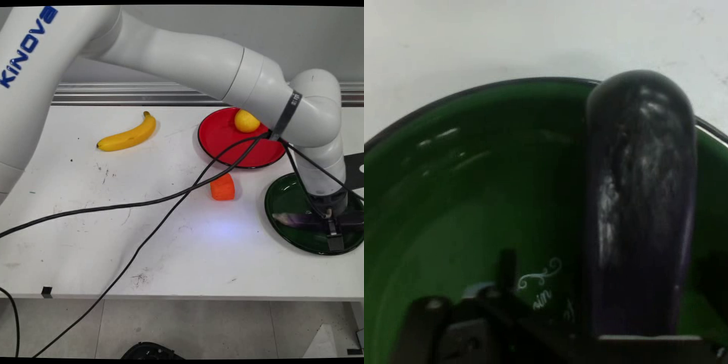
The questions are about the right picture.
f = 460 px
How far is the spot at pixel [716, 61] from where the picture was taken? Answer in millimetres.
227 millimetres
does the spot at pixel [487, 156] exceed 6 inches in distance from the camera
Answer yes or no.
yes
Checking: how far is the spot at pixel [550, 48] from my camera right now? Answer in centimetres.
23.1 centimetres
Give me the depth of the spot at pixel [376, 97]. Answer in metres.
0.232 metres
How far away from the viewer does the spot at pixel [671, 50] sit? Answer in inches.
9.0 inches
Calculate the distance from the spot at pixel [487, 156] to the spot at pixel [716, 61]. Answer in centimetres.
12.0 centimetres
